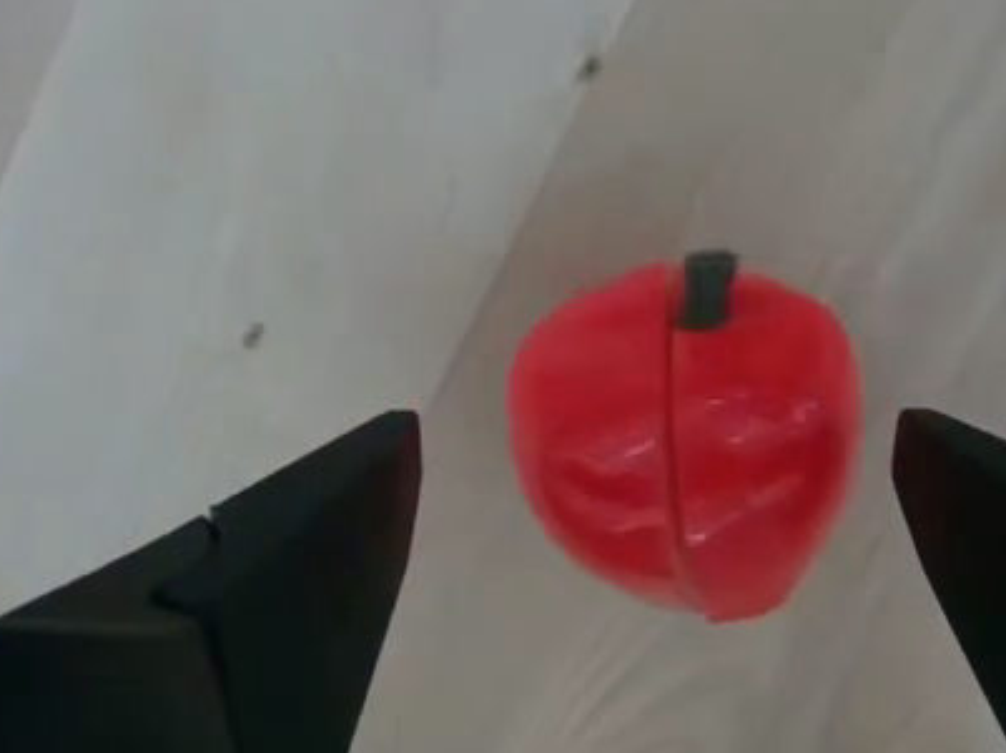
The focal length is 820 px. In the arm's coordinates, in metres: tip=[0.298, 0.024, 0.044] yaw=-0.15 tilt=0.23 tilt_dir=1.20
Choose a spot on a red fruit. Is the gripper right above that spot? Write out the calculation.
Red fruit: pixel (681, 395)
Where the gripper would land: (661, 441)
Gap right in the image ≈ 0.003 m
Gap up in the image ≈ 0.007 m
Image right, in the arm's axes = (cos(yaw), sin(yaw)) = (cos(-0.15), sin(-0.15)) = (0.989, -0.149)
Image up, in the arm's axes = (-sin(yaw), cos(yaw)) = (0.149, 0.989)
Move = gap right · image right + gap up · image up = 0.003 · (0.989, -0.149) + 0.007 · (0.149, 0.989) = (0.004, 0.006) m
Goal = tip + move = (0.298, 0.024) + (0.004, 0.006) = (0.302, 0.030) m
Distance to move = √(0.004² + 0.006²) = 0.007 m
Lined up (within 0.02 m)? 0.007 < 0.02, so yes
